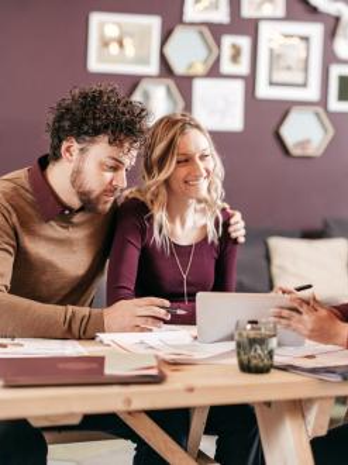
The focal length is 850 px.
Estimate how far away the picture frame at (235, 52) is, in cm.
470.3
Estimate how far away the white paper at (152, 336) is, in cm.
191.6
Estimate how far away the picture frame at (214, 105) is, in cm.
469.5
